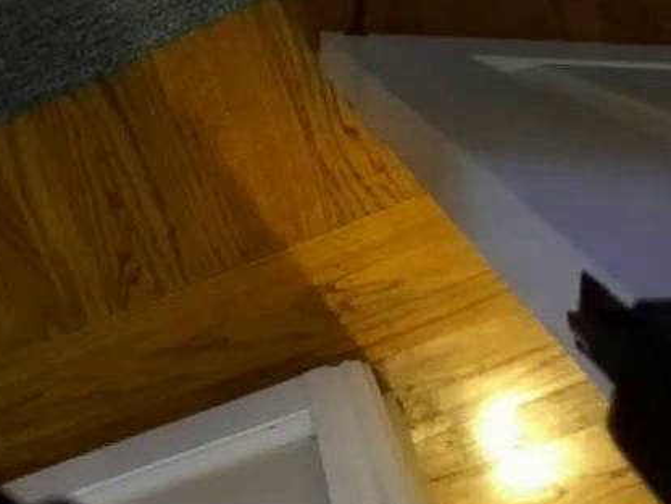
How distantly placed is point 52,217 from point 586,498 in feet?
2.19

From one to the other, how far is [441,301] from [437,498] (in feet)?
0.76

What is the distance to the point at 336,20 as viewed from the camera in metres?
1.23

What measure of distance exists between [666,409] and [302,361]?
1172 millimetres

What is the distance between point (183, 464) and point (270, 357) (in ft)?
0.54

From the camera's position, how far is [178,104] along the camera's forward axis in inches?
48.65

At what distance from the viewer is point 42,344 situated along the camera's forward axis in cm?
129.0

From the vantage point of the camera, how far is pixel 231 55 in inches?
48.36

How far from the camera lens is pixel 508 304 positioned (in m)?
1.33

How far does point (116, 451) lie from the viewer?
1.30 metres

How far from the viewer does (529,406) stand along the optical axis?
4.463 feet

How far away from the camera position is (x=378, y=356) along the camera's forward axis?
1.33m

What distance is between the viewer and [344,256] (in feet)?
4.27

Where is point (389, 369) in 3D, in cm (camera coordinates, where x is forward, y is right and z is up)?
(133.7, 5.4, -12.8)

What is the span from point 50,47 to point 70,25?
3.1cm

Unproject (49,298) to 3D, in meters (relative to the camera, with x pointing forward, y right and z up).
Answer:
(1.276, -0.314, -0.051)

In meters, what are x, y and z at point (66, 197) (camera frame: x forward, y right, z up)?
(1.248, -0.288, 0.059)
